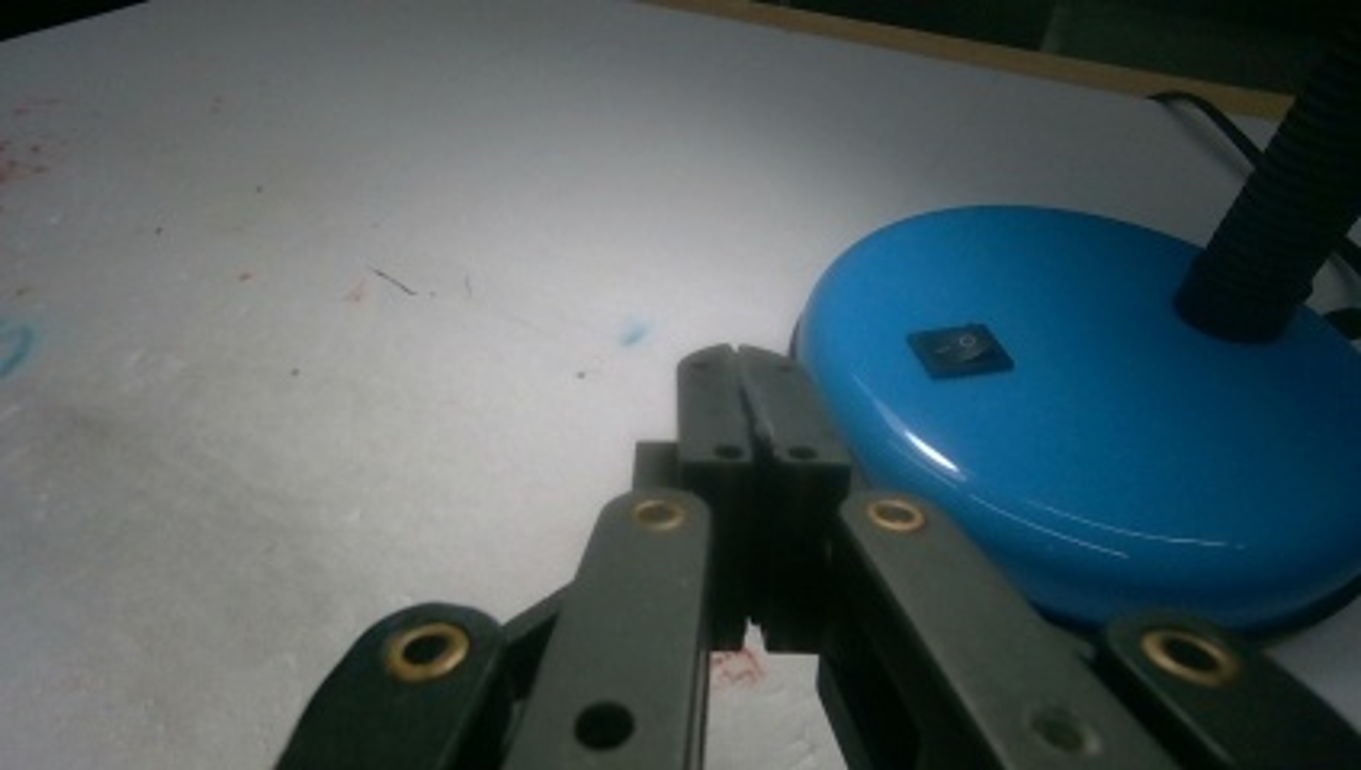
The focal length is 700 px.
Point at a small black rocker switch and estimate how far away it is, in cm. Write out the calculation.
Position in the image: (961, 351)
Opposite edges: (918, 357), (1000, 346)
Size in pixels = √((1000 − 918)² + (357 − 346)²) = 83 px
True size ≈ 2.0 cm
Depth = focal length × true size ÷ size in pixels = 700 × 2.0 ÷ 83 = 16.9 cm
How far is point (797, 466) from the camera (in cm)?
7.6
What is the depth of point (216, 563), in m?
0.16
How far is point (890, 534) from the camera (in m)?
0.07
